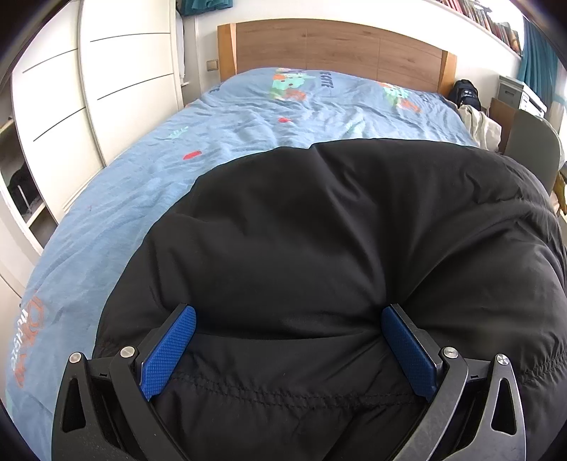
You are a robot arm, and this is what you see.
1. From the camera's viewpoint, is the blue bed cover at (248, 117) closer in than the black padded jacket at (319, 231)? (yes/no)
No
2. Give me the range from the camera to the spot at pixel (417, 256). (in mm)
109 mm
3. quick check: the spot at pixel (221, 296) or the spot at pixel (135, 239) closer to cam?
The spot at pixel (221, 296)
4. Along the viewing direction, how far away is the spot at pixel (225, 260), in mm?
110 mm
